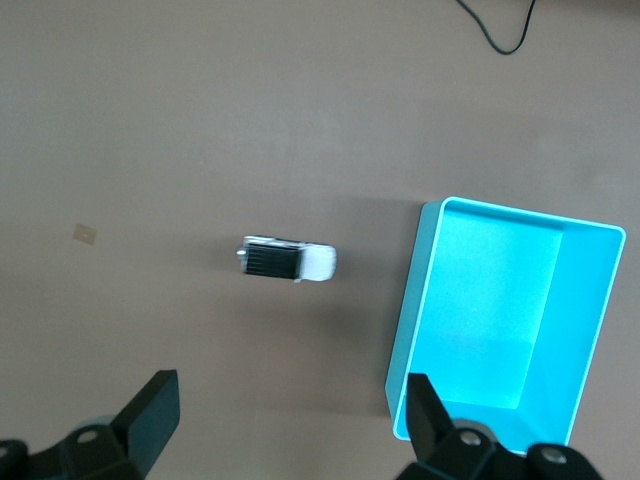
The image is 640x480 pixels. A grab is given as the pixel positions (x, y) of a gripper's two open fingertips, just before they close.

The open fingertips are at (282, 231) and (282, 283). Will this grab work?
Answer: Yes

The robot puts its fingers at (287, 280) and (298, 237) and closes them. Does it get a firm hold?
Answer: Yes

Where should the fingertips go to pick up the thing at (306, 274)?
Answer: [[287, 282], [292, 235]]

